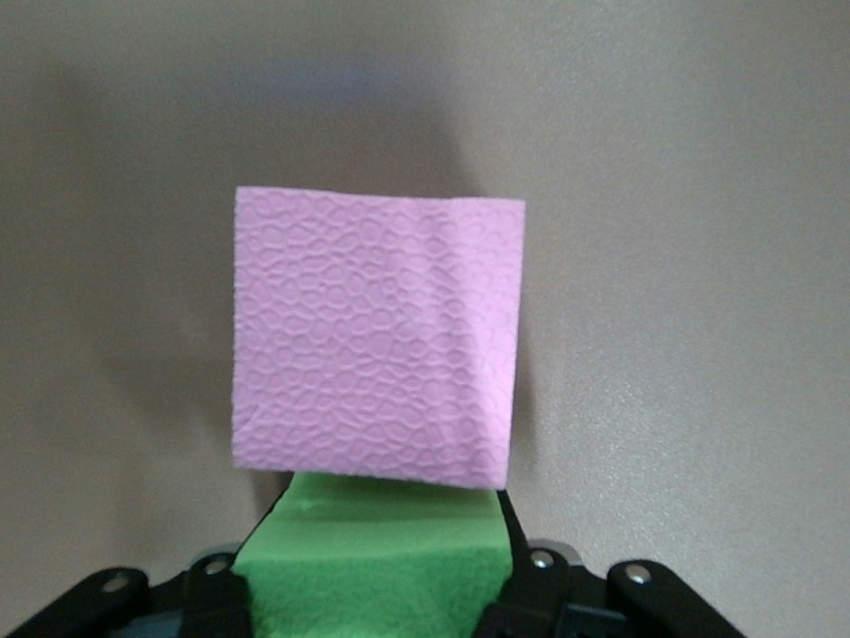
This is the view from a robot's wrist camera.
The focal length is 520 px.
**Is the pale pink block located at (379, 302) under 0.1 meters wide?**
yep

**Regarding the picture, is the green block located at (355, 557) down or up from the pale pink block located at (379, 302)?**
down

